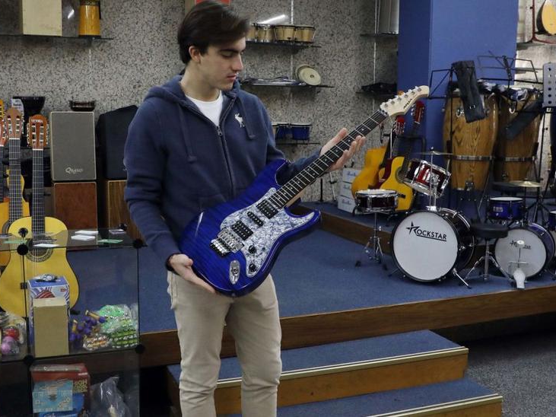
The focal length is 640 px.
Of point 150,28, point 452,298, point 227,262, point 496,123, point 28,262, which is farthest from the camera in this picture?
point 150,28

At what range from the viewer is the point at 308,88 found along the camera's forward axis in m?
7.12

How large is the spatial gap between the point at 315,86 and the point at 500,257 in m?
3.24

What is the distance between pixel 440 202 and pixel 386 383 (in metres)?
2.93

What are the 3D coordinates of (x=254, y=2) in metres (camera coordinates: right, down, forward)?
(-0.25, -2.19, 6.80)

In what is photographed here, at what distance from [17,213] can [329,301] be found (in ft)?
6.34

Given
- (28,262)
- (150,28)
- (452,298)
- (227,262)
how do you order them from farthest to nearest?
(150,28) → (452,298) → (28,262) → (227,262)

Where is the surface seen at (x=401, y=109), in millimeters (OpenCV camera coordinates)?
(422, -340, 2212)

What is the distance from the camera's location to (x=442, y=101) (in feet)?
18.9

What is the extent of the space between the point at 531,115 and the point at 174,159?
445 cm

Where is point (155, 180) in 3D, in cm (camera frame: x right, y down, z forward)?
(-35, -8, 184)

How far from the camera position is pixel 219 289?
5.83 ft

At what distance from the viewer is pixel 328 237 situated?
5.93 meters

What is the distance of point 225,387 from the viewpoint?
114 inches

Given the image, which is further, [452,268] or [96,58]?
[96,58]

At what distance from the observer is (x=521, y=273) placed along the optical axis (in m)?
4.12

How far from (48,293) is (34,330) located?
15cm

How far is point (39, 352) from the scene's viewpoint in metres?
2.48

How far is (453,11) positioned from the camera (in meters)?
5.70

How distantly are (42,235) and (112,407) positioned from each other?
0.78 meters

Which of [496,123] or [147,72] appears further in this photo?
[147,72]

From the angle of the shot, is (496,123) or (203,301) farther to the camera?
(496,123)

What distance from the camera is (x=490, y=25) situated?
5.84m
